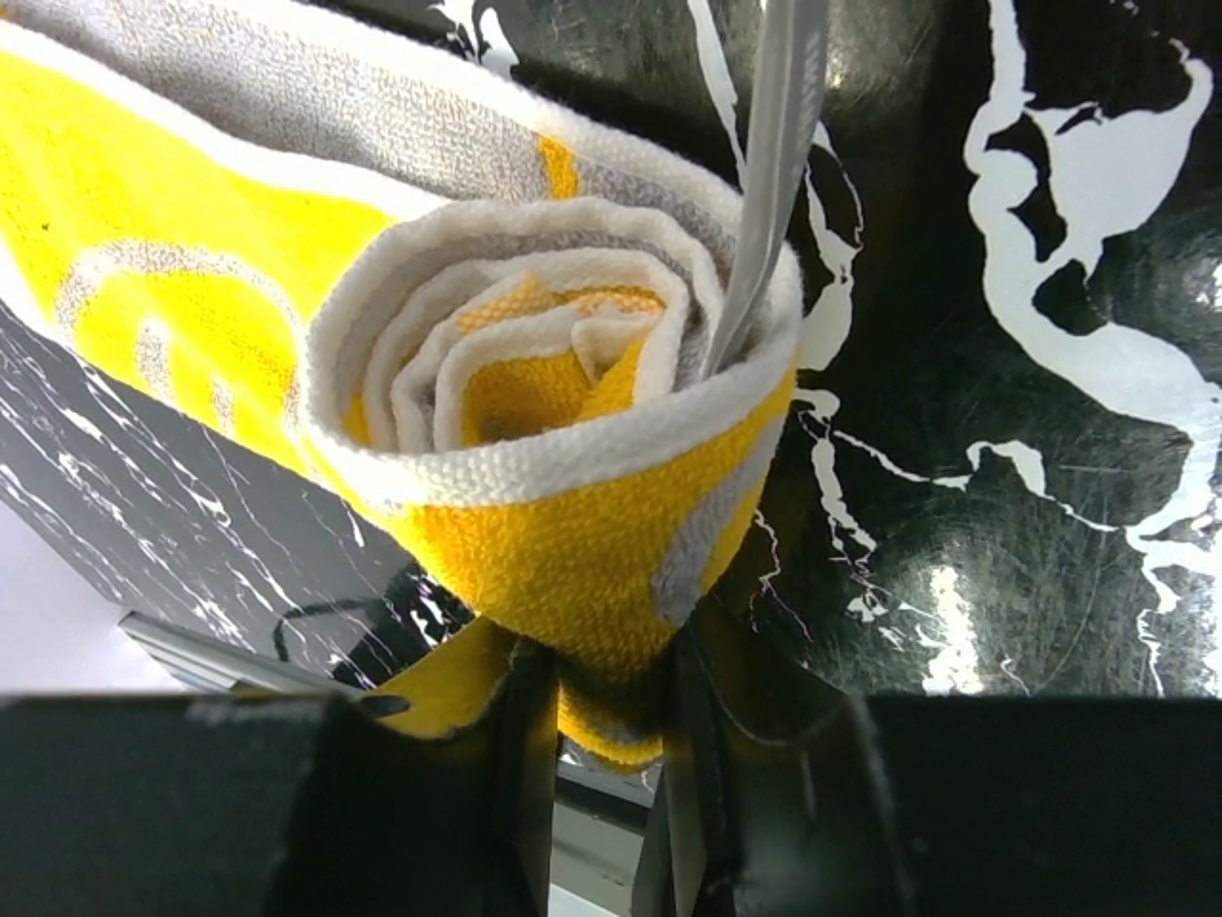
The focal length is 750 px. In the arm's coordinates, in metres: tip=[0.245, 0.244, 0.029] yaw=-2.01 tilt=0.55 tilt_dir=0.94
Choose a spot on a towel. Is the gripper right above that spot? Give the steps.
Towel: pixel (417, 281)
Spot straight below the gripper: (659, 500)
Gap right in the picture ≈ -0.029 m
Gap up in the picture ≈ 0.058 m
Picture right, in the arm's axes = (cos(yaw), sin(yaw)) = (cos(-2.01), sin(-2.01)) = (-0.425, -0.905)
Picture up, in the arm's axes = (-sin(yaw), cos(yaw)) = (0.905, -0.425)
Move = gap right × picture right + gap up × picture up = -0.029 × (-0.425, -0.905) + 0.058 × (0.905, -0.425) = (0.065, 0.002) m
Goal = tip + move = (0.245, 0.244) + (0.065, 0.002) = (0.310, 0.246) m
Distance to move = √(0.065² + 0.002²) = 0.065 m
Lined up (within 0.02 m)? 0.065 ≥ 0.02, so no
